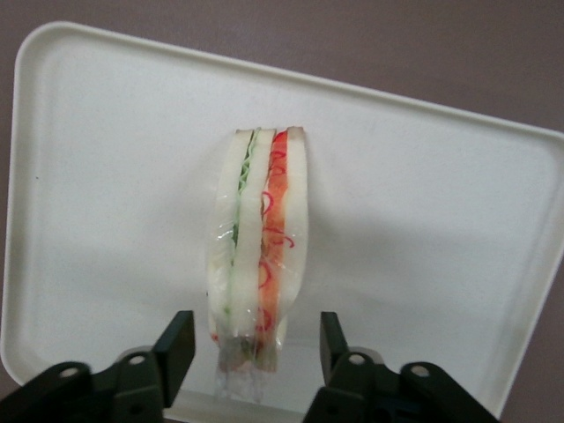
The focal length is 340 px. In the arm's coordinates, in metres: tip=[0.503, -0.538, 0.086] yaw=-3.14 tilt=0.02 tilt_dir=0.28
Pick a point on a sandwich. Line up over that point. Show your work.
Sandwich: at (259, 264)
Spot straight below the gripper: (259, 325)
Gap right in the image ≈ 0.000 m
Gap up in the image ≈ 0.029 m
Image right, in the arm's axes = (cos(yaw), sin(yaw)) = (cos(-3.14), sin(-3.14)) = (-1.000, -0.002)
Image up, in the arm's axes = (-sin(yaw), cos(yaw)) = (0.002, -1.000)
Move = gap right * image right + gap up * image up = 0.000 * (-1.000, -0.002) + 0.029 * (0.002, -1.000) = (0.000, -0.029) m
Goal = tip + move = (0.503, -0.538) + (0.000, -0.029) = (0.503, -0.567) m
Length of the move = sqrt(0.000^2 + (-0.029)^2) = 0.029 m
Already lined up (within 0.02 m)? 0.029 >= 0.02, so no
